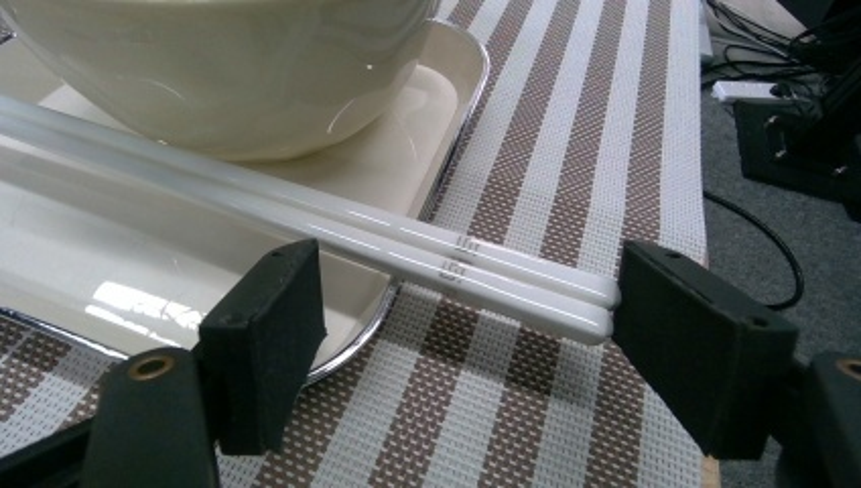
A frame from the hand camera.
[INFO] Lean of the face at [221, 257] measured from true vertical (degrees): 89°
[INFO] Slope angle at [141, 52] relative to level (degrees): 80°
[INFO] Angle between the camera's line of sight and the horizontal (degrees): 55°
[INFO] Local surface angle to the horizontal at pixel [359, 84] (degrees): 76°
